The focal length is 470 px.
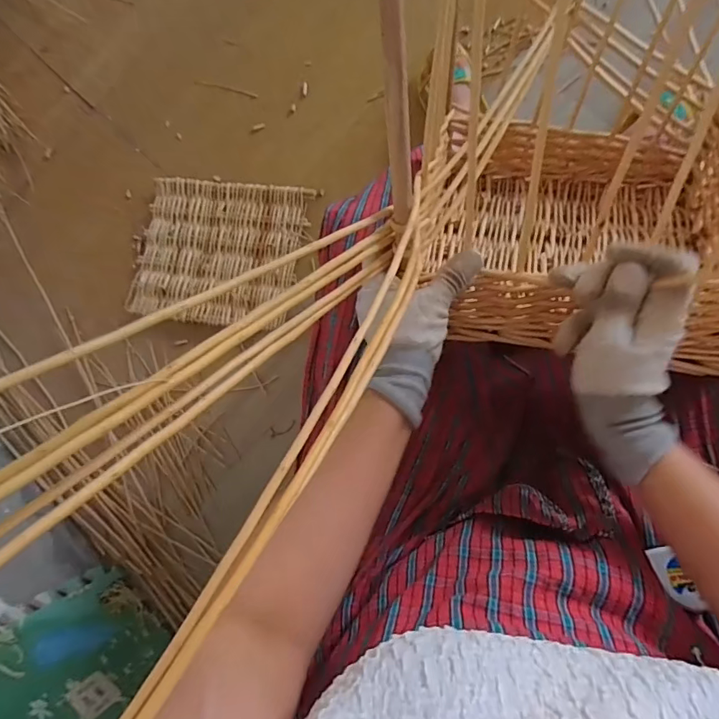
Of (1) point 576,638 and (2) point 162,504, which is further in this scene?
(2) point 162,504

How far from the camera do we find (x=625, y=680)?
0.681ft

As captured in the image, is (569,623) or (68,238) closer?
(569,623)

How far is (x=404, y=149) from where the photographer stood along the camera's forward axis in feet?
1.088

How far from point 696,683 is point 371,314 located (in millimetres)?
241

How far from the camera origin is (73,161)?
3.109ft

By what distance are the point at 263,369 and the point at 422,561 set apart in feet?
1.801

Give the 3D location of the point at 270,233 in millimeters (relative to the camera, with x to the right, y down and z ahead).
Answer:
(-165, -233, 866)

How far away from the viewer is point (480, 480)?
18.05 inches

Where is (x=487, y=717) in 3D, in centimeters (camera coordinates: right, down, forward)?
(5.2, 14.6, 19.1)

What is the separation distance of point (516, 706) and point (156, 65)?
113.2 cm

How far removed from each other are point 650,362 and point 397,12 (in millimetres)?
278

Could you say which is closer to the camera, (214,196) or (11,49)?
(214,196)

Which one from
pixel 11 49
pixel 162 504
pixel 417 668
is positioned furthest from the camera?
pixel 11 49

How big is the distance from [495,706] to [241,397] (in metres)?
0.726

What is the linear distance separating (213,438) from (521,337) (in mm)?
619

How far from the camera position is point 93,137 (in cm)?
94.7

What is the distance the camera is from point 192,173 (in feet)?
2.970

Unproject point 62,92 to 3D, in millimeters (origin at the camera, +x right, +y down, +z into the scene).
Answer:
(-609, -548, 960)

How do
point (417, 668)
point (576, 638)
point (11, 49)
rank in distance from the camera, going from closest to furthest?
point (417, 668), point (576, 638), point (11, 49)

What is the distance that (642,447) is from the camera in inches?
13.21

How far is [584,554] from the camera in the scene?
35.3 centimetres

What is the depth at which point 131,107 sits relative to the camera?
0.940 meters
